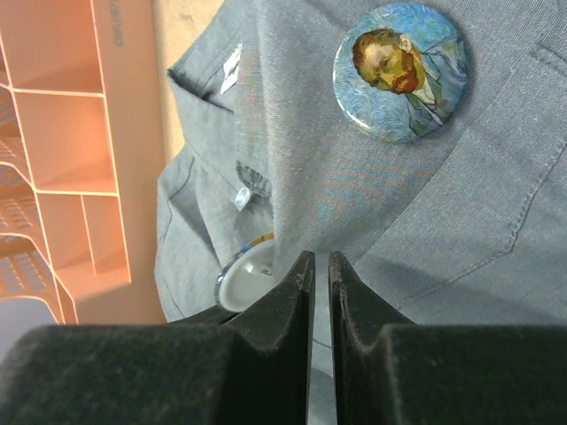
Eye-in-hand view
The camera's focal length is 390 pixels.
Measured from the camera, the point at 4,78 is 40.3 centimetres away.
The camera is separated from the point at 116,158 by 31.9 centimetres.
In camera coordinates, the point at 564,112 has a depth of 10.6 centimetres.
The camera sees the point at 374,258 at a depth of 16.7 centimetres.
